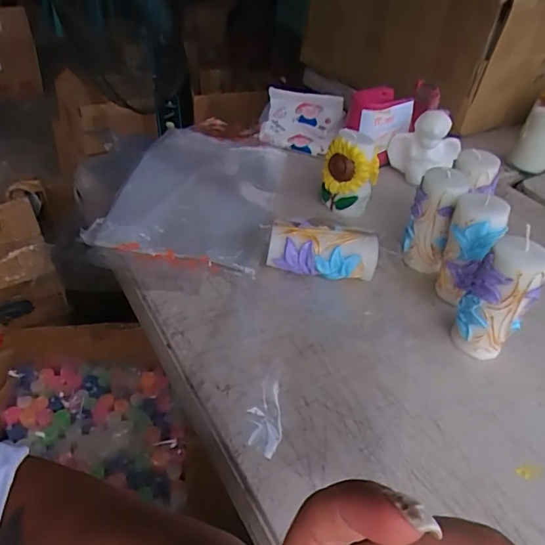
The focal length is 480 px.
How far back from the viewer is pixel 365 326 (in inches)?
18.05

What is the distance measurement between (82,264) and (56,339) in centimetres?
28.6

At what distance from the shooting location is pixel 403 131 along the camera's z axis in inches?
28.11

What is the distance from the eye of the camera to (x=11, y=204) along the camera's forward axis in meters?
0.76

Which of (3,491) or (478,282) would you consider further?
(478,282)

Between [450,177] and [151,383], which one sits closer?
[450,177]

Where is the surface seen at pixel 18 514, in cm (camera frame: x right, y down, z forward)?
(-14.0, 13.4, 26.4)

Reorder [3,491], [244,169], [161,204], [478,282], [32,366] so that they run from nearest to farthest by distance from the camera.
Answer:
[3,491]
[478,282]
[161,204]
[244,169]
[32,366]

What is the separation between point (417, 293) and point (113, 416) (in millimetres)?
511

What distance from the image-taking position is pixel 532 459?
37.1 cm

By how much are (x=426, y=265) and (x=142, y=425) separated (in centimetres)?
48.0

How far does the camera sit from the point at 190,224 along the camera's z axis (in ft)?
1.70

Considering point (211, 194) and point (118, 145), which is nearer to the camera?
point (211, 194)

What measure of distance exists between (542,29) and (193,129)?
1.987 feet

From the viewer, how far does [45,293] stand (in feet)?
2.53

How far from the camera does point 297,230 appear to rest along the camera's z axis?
0.49 metres

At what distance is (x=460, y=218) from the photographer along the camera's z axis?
0.46 m

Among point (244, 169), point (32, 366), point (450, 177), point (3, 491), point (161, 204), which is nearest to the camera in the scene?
point (3, 491)

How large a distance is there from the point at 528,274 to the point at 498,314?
1.80 inches

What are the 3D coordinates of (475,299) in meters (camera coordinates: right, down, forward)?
(0.180, 0.024, 0.424)

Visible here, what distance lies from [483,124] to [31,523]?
2.983 ft

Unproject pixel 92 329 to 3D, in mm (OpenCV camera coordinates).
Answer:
(-268, 85, 712)

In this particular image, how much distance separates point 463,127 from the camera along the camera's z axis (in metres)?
0.84
